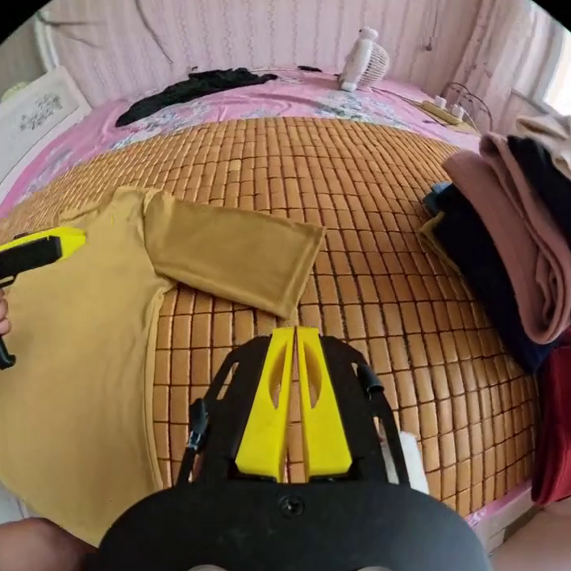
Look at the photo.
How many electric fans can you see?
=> One fan
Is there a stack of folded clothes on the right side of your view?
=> Yes, folded clothes are piled up on the right.
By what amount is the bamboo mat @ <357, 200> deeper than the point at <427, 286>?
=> I'd say 8.7cm.
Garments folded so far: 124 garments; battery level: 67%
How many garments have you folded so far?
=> 124 garments
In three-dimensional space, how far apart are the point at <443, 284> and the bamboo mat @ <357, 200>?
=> About 20.0cm.
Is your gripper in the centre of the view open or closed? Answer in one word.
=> Closed
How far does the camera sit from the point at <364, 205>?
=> The camera is 37.4cm from the point at <364, 205>.
